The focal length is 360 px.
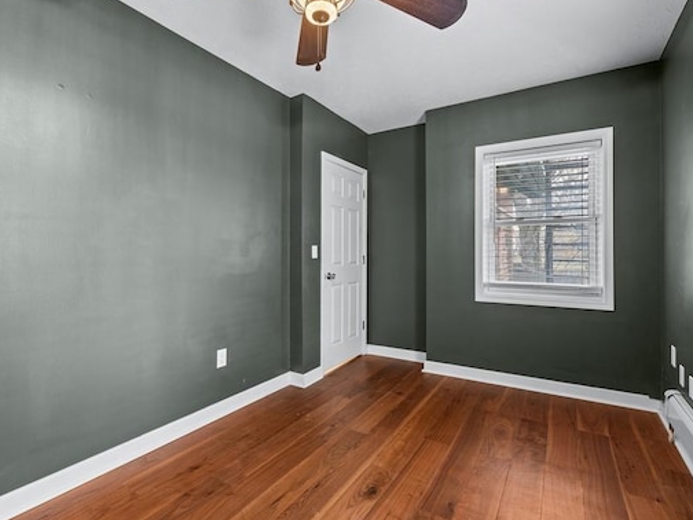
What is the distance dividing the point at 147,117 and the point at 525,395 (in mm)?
3360

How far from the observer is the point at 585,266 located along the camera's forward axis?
288 centimetres

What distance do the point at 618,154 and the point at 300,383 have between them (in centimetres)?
311

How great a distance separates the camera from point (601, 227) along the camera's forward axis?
2802 millimetres

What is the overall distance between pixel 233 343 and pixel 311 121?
2009mm

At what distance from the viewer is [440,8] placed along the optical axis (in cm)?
149

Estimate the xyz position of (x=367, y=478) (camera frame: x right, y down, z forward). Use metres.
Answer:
(0.11, 1.12, 1.88)

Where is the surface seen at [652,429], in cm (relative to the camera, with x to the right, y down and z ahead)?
(197, 109, 235)

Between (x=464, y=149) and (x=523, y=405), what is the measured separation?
2226mm

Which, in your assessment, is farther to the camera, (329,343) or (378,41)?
(329,343)

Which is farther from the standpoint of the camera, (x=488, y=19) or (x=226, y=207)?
(x=226, y=207)

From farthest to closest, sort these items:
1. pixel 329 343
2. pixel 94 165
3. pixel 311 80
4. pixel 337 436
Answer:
pixel 329 343, pixel 311 80, pixel 337 436, pixel 94 165

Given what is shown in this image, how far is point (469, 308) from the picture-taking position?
3345 mm

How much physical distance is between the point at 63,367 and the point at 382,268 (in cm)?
302

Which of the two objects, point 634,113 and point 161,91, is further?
point 634,113

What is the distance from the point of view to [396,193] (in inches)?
161

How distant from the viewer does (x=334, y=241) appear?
3.61 metres

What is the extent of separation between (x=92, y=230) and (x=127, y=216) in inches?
7.8

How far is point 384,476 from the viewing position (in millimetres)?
1890

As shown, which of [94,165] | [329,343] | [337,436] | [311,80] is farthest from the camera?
[329,343]

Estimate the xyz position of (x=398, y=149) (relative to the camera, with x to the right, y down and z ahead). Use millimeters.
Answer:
(576, -1241, 4058)

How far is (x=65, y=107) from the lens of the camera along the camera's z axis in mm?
1780

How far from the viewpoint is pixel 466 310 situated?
11.0ft
